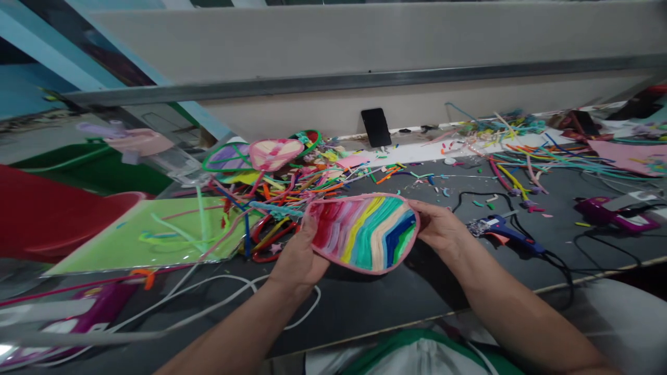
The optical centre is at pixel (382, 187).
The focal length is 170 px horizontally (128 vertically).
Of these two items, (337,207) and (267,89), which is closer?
(337,207)

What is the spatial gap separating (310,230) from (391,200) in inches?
5.31

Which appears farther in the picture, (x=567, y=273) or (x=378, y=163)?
(x=378, y=163)

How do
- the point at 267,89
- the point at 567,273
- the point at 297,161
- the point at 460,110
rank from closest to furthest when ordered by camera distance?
the point at 567,273
the point at 267,89
the point at 297,161
the point at 460,110

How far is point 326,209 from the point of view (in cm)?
26.1

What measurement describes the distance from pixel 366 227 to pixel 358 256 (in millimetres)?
61

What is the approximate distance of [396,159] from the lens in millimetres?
557

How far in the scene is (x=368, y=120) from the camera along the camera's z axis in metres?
0.56

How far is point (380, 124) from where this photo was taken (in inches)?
22.48

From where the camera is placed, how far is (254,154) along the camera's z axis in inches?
18.93

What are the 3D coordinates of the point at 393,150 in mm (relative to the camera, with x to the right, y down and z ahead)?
(41, -179, 605)

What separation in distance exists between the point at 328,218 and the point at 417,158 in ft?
1.36

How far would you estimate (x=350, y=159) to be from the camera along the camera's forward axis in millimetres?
558

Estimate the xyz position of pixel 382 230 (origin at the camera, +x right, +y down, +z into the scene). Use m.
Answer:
(0.000, 0.098, 0.282)

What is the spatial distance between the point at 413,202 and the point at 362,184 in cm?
22.9

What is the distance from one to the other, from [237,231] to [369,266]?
1.031ft

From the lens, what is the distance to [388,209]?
0.28 meters

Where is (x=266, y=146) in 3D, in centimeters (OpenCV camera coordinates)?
(-35.2, -16.2, 50.2)

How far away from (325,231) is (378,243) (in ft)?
0.30

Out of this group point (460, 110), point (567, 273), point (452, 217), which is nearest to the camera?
point (452, 217)

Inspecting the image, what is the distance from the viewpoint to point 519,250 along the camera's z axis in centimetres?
30.9

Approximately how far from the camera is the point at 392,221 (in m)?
0.28
